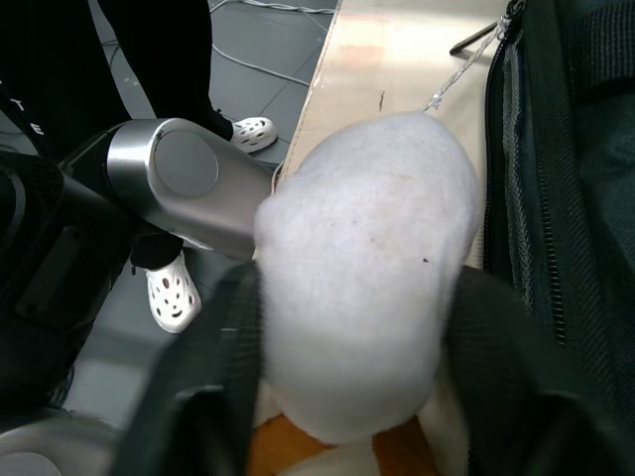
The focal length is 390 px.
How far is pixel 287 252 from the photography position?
0.08 meters

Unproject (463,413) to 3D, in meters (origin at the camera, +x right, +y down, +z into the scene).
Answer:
(0.027, 0.033, 0.071)

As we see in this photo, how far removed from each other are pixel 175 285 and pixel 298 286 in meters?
0.78

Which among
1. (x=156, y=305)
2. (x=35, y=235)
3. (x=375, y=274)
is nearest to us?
(x=375, y=274)

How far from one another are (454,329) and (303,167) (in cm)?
4.9

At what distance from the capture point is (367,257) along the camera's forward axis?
0.07m

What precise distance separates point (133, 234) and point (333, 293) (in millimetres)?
245

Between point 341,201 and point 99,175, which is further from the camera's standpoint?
point 99,175

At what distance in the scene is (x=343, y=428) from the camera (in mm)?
78

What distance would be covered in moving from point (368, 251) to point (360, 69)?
176mm

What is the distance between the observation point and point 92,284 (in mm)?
235

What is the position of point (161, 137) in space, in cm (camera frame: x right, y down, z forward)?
(-11.4, -7.2, 28.2)

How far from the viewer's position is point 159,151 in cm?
28.0

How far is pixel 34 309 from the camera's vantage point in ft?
0.66

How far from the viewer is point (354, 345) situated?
0.233ft

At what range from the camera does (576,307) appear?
8.8 centimetres

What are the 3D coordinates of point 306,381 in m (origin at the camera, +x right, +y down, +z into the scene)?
(-0.002, 0.028, 0.075)

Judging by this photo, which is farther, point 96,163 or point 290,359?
point 96,163

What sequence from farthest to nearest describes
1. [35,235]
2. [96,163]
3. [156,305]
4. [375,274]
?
1. [156,305]
2. [96,163]
3. [35,235]
4. [375,274]

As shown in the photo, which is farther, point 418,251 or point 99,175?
point 99,175

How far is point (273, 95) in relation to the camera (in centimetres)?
109.3

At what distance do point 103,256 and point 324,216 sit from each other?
0.702ft

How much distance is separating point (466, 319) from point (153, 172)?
25.6 cm
